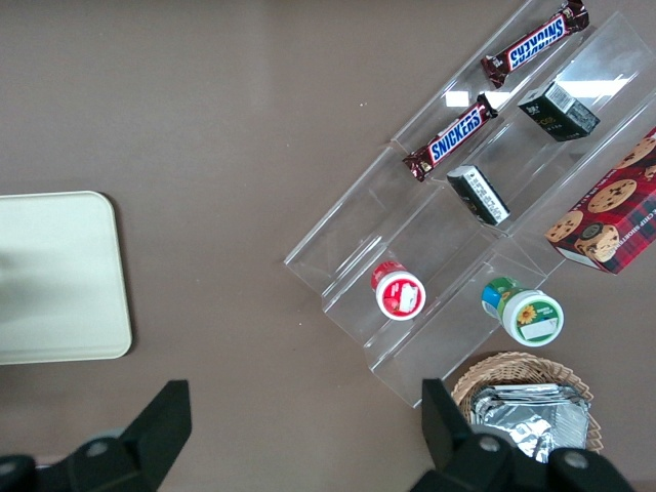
* **point 377,235 depth:** 23.2 inches
* **point 252,254 camera distance:** 23.6 inches
* **camera depth of point 457,196:** 22.1 inches
* **distance point 457,196 to point 87,231:** 21.0 inches
* **point 394,448 camera depth:** 25.5 inches
* **point 397,238 z-depth:** 23.2 inches
* **estimated depth of point 87,231:** 23.4 inches
